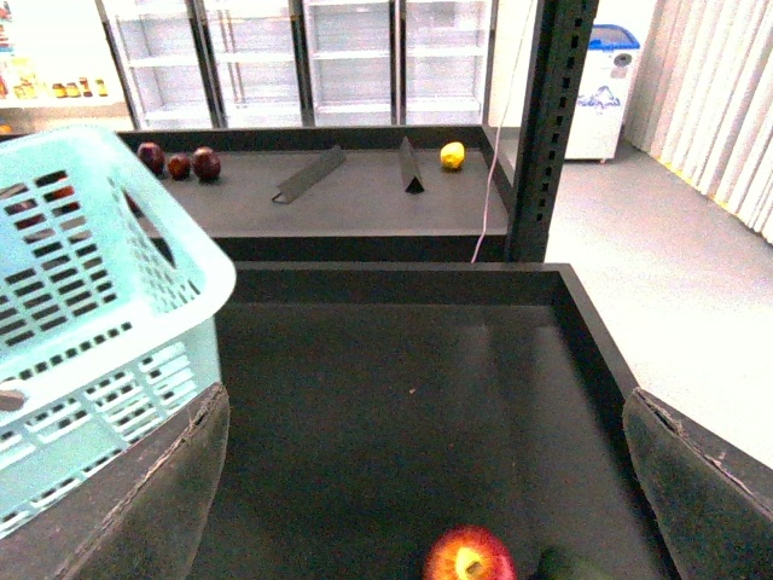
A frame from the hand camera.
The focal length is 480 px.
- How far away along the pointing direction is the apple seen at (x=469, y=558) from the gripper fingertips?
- About 16.1 cm.
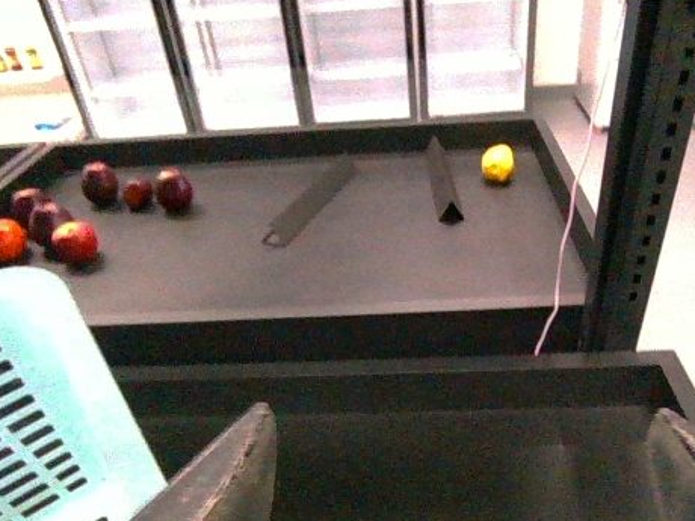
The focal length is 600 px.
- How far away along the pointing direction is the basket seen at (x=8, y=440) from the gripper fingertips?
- About 19.1 cm.
